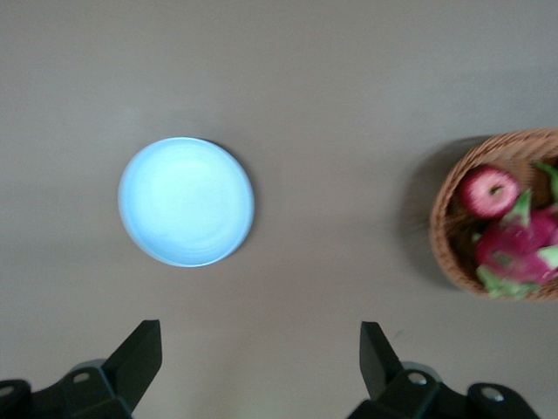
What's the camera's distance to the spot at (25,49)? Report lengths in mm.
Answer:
Approx. 487 mm.
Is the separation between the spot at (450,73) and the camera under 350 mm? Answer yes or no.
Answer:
No.
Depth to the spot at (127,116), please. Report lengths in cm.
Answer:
Approx. 50.6 cm.
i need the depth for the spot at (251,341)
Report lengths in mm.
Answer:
Approx. 583 mm.
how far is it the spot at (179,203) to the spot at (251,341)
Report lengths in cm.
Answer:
Approx. 26.6 cm.
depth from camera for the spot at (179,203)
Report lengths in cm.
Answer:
Approx. 52.8 cm.
